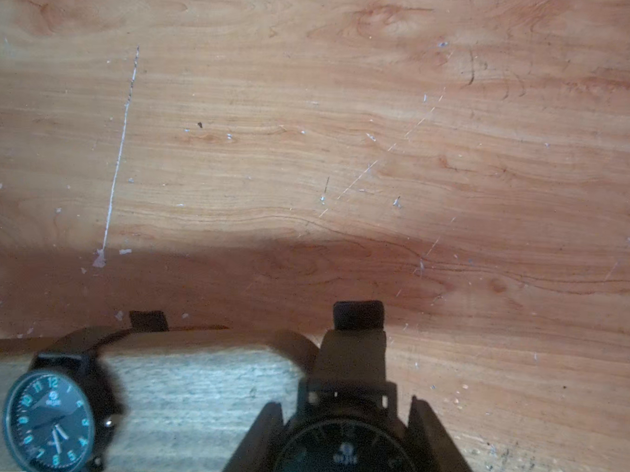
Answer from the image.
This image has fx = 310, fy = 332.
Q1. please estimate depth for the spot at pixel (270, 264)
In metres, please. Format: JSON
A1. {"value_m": 0.249}

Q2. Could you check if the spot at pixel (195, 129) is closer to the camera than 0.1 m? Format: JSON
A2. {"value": false}

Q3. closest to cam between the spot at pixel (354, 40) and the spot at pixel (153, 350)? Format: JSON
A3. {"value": "spot at pixel (153, 350)"}

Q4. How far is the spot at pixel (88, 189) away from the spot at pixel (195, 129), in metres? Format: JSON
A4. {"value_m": 0.105}

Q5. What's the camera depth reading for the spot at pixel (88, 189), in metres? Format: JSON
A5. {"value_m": 0.288}

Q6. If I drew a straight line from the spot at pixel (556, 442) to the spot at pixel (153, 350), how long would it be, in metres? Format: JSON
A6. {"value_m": 0.250}

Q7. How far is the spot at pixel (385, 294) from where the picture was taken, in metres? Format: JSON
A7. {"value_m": 0.227}

